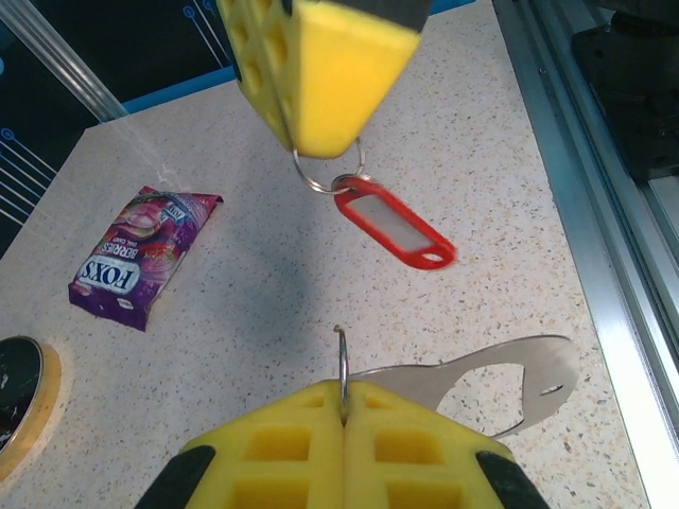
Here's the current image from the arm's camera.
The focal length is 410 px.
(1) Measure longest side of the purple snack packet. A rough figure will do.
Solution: 6 inches
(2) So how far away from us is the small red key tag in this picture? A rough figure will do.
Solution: 5 inches
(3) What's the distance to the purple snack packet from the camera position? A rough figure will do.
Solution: 17 inches
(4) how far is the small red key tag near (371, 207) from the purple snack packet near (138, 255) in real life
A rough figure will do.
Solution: 14 inches
